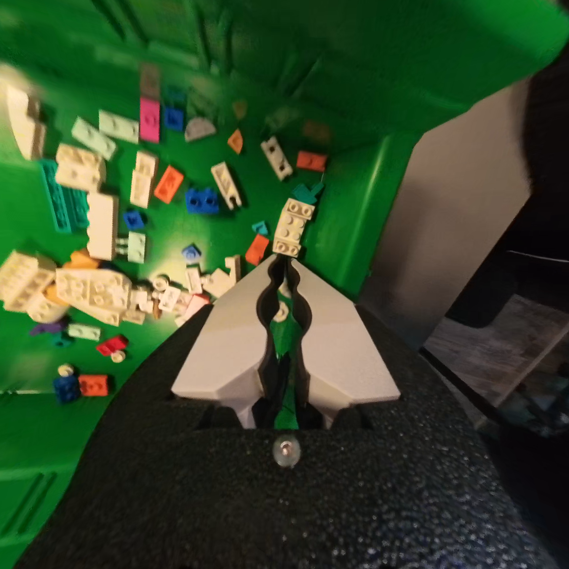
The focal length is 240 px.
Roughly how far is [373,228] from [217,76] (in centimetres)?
8.2

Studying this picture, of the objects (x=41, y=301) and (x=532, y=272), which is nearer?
(x=41, y=301)

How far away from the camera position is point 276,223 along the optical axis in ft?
0.481

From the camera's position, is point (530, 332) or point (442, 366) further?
point (530, 332)

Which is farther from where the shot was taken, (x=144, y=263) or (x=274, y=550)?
(x=144, y=263)

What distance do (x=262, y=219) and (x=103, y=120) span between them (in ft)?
0.281

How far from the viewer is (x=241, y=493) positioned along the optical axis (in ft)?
0.144

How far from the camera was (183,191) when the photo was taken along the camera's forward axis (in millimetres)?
130

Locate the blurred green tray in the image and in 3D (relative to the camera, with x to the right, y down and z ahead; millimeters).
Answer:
(215, 77), at (-23, -70, 81)

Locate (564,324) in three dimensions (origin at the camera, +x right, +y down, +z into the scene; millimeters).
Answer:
(1738, 251, 1480)

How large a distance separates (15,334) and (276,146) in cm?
18.9

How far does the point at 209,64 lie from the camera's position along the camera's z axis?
0.248 feet

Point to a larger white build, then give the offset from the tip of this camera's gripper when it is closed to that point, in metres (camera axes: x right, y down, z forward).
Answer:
[92,292], offset (-0.108, 0.020, -0.017)

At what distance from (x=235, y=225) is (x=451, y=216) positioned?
15.3 cm

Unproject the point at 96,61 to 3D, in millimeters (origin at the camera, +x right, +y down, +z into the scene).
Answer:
(-67, -80, 85)

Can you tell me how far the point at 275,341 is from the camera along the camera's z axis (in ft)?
0.588

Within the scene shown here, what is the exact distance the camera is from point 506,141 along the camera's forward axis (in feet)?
0.513

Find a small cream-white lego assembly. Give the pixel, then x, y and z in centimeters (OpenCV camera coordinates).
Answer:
(292, 226), at (0.5, -3.4, 14.1)

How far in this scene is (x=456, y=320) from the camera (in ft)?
1.145

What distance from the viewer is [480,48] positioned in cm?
4.7
